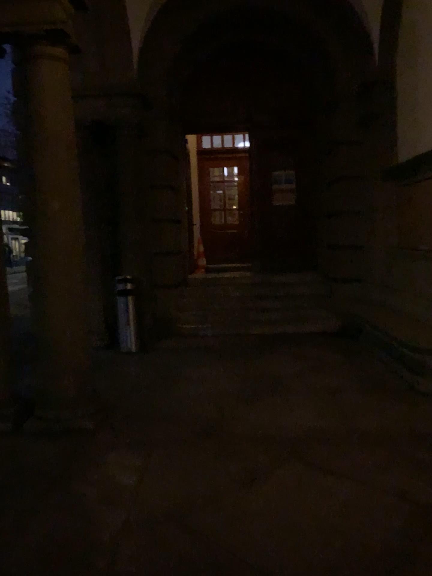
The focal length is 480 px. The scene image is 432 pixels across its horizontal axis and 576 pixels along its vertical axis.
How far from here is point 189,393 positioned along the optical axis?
179 inches

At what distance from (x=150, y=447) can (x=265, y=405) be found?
3.83 ft

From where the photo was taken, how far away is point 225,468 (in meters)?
3.09

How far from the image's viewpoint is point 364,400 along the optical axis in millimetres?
4141

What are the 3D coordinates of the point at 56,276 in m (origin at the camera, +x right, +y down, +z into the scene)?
(-1.24, -0.04, 3.76)

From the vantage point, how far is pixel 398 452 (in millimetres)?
3197

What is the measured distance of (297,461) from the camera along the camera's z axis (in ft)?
10.3

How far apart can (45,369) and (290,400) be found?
210 cm

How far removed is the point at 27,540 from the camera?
2408 mm

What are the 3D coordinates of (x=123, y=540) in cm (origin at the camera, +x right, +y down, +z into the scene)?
(-45, 128, 239)

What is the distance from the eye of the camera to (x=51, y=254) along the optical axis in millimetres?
3746

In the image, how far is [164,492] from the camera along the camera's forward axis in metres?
2.82

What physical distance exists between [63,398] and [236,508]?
1.88 meters

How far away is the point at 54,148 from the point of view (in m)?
3.69

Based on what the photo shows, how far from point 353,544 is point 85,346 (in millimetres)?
2567

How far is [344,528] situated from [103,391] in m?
2.87

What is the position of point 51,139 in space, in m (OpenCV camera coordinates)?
(-1.25, -1.09, 3.68)
